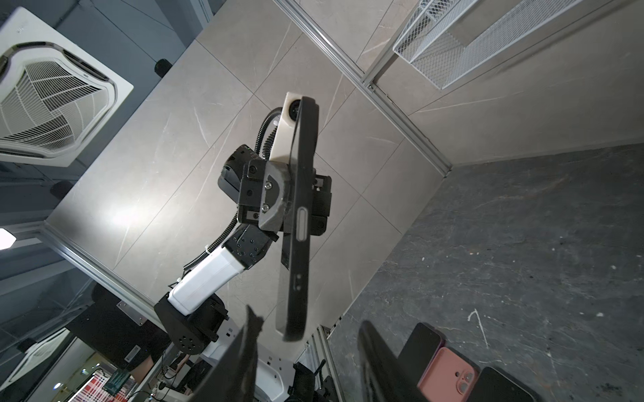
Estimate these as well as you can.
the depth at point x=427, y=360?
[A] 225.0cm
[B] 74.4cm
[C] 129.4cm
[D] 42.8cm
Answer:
D
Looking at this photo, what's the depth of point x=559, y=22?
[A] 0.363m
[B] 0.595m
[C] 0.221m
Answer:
A
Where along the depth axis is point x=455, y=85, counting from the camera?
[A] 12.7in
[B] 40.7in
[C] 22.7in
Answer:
C
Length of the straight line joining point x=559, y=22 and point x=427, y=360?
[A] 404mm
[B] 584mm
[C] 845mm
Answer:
B
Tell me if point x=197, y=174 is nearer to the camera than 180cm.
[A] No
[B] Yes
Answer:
B
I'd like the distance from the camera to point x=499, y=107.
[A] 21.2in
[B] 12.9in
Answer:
A
